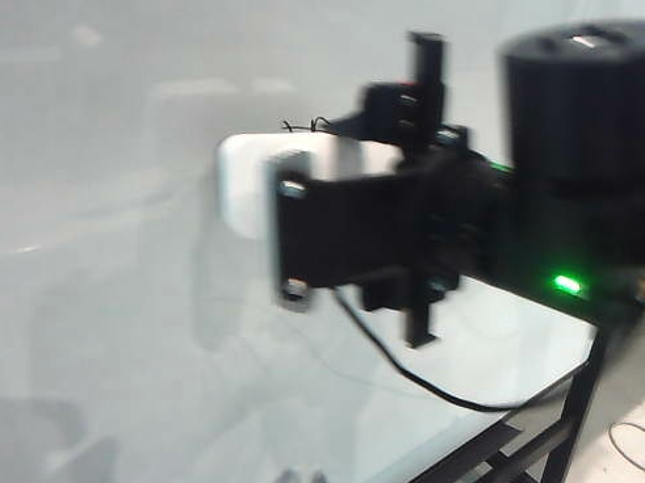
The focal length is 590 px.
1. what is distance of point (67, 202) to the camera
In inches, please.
13.7in
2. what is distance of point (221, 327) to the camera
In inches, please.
17.8in
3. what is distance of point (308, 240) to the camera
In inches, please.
10.1in
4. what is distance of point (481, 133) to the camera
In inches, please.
21.6in
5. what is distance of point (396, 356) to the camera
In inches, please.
24.5in
